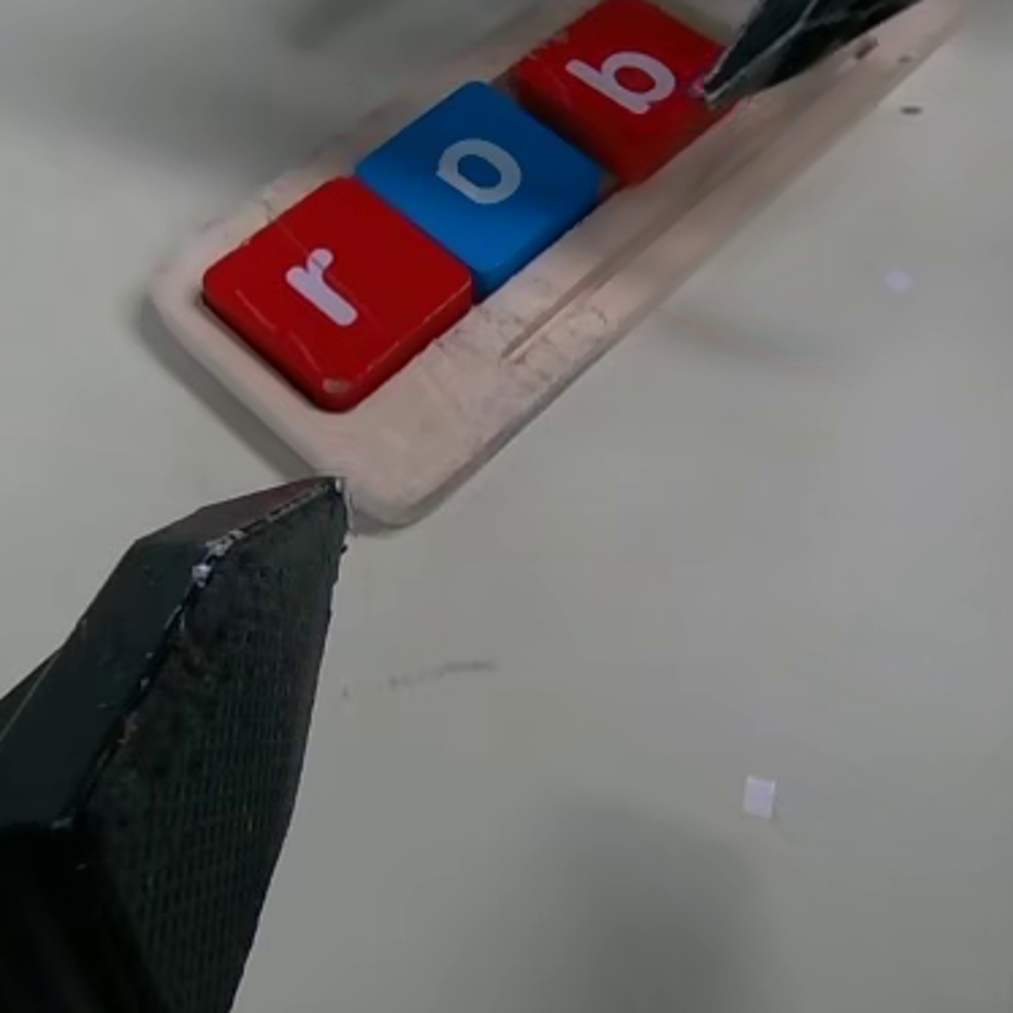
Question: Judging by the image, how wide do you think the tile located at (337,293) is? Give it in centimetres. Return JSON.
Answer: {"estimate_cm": 3.2}

